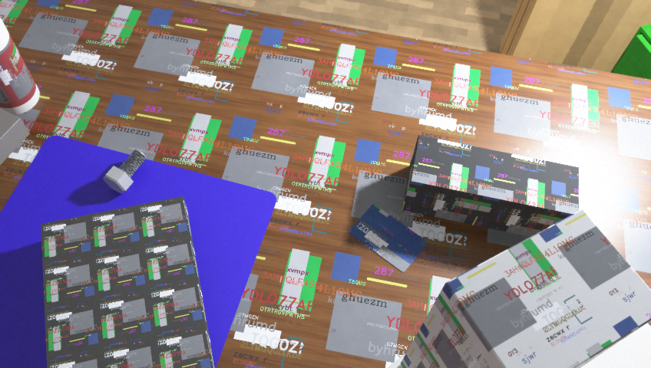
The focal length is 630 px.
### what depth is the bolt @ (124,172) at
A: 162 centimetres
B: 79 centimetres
B

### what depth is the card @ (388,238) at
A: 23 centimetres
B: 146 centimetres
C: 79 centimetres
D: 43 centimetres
C

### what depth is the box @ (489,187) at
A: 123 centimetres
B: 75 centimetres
B

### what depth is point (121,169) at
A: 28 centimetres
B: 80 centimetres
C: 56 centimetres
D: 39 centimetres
B

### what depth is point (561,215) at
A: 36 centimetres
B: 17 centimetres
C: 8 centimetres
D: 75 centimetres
D

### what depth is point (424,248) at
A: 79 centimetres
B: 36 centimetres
A

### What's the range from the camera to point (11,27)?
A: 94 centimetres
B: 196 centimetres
A

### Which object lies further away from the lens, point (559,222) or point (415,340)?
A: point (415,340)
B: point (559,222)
A

